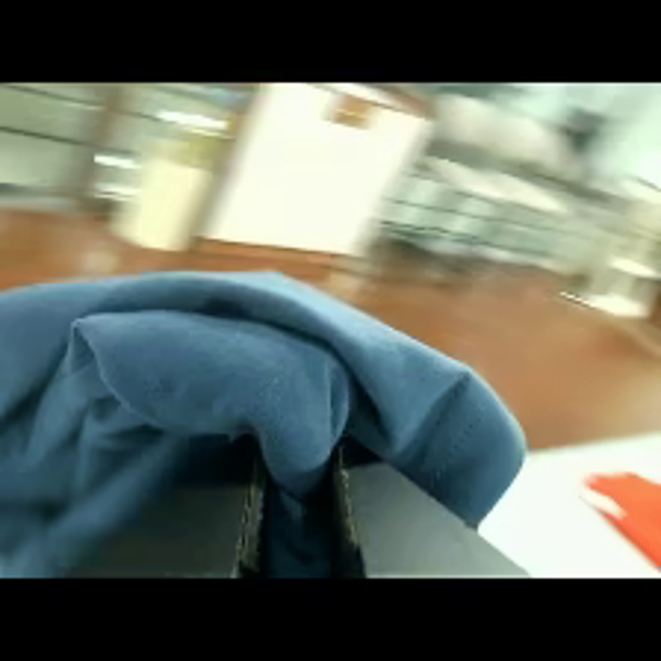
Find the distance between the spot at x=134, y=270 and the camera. 131.3 cm from the camera.
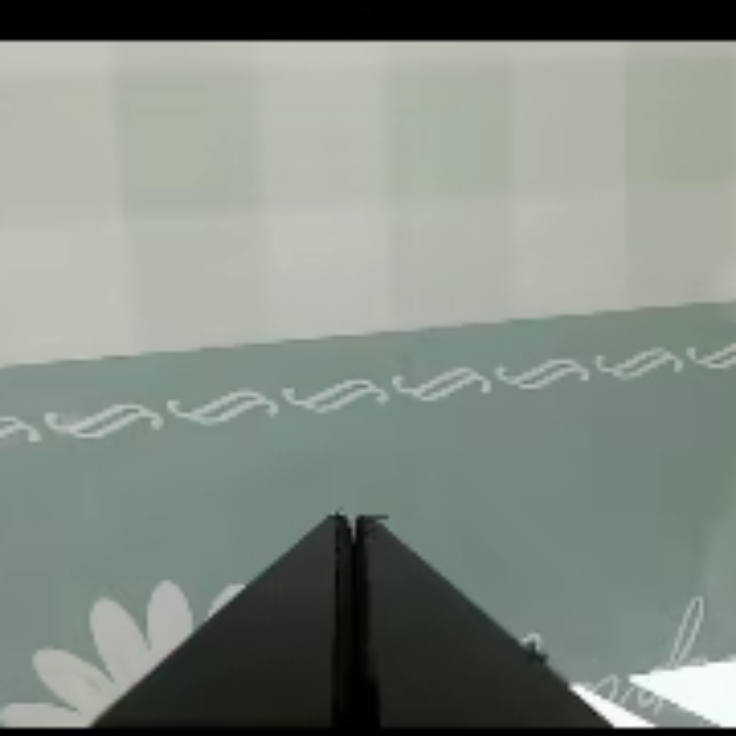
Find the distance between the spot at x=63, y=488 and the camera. 28.4 cm from the camera.
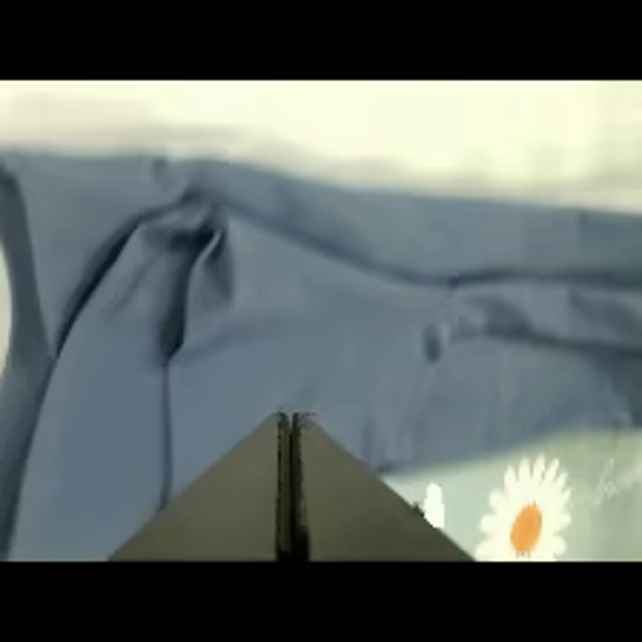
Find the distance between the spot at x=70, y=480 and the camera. 31.3 cm from the camera.
